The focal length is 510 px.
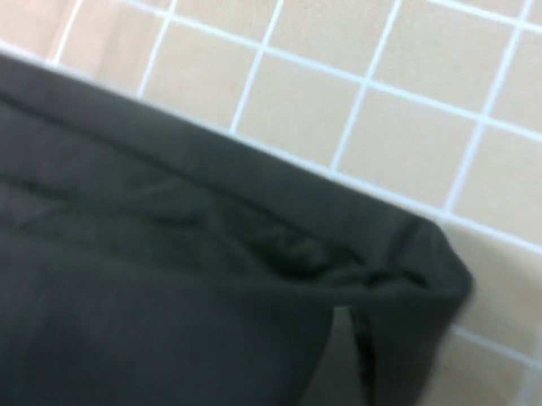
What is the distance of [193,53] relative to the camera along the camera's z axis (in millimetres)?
222

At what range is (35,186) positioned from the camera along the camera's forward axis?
243 millimetres

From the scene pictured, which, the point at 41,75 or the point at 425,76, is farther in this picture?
the point at 41,75

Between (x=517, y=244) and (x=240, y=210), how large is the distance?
10.8 centimetres

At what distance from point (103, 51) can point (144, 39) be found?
2.1 centimetres

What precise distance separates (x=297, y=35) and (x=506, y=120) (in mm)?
89

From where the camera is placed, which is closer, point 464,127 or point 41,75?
point 464,127

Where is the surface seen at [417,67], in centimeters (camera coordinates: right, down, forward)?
(5.7, -5.3, 19.8)

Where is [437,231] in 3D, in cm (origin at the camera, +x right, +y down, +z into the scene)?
(6.2, 1.1, 18.7)

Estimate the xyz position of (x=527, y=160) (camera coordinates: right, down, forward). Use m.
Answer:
(0.093, -0.015, 0.182)

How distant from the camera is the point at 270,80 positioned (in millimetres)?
211

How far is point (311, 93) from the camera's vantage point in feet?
0.676

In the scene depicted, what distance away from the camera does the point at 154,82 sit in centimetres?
22.8

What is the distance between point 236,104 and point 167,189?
0.047 metres

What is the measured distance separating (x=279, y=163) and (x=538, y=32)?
4.30 inches

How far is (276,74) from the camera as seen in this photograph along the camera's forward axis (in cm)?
21.1

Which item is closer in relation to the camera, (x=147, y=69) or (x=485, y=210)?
(x=485, y=210)

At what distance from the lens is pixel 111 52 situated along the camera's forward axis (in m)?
0.236

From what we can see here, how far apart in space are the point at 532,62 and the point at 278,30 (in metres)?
0.100

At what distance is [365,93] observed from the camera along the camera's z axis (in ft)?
0.660

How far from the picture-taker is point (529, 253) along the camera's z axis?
0.181 m
